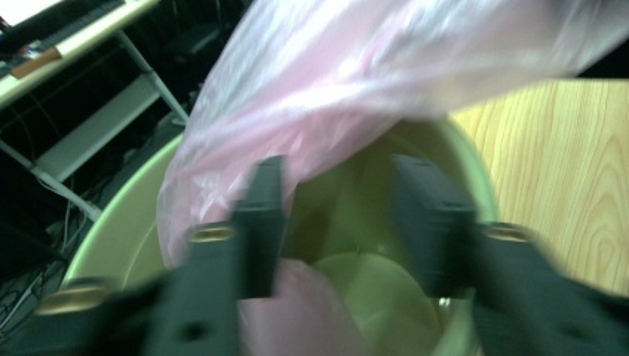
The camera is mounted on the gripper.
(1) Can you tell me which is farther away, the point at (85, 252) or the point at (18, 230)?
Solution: It would be the point at (18, 230).
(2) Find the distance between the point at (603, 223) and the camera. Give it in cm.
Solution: Looks like 29cm.
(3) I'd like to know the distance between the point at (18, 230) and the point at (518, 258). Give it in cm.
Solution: Roughly 169cm.
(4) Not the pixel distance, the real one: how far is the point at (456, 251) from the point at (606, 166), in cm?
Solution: Around 36cm.
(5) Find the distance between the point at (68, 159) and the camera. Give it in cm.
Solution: I'd say 159cm.
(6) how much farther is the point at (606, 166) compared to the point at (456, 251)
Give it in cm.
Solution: 24cm behind.
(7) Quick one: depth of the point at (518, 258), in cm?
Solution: 6cm, roughly.
